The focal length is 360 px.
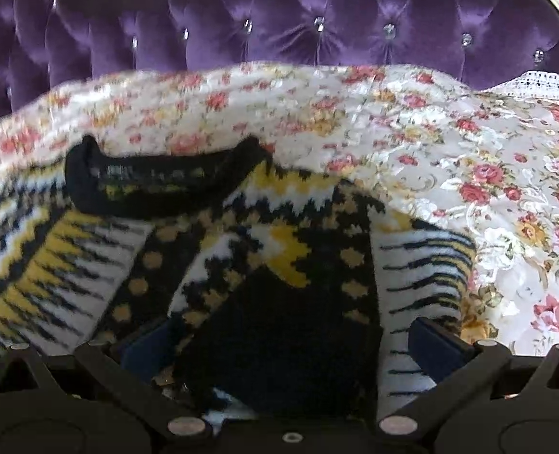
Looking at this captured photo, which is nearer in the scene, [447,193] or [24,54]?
[447,193]

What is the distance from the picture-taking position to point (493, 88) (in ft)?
1.147

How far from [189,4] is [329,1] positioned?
0.192m

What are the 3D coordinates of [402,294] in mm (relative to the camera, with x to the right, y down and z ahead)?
(56, 30, 154)

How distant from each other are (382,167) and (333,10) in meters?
0.246

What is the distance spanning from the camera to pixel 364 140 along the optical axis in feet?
0.881

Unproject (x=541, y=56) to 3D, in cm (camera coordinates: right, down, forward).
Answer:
(31.5, -21.3, 31.3)

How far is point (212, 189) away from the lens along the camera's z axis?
230 millimetres

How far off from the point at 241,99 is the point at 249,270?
22.6cm

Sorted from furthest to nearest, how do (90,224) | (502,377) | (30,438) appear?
(90,224), (502,377), (30,438)

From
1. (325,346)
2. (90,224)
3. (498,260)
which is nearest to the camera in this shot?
(325,346)

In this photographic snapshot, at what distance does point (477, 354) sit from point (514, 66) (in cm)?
40.7

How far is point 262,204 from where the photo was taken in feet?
0.698

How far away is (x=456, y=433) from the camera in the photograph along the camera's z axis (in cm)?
4.8

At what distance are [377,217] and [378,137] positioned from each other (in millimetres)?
103

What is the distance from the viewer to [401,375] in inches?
5.07

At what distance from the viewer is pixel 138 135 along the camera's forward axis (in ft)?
1.039

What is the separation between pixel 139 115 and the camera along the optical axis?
0.347 metres

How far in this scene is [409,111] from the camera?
297 mm

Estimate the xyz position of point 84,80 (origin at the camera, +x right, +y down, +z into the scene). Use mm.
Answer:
(-326, -246, 498)

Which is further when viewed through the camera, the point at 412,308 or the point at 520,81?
the point at 520,81

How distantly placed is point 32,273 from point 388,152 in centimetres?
25.9
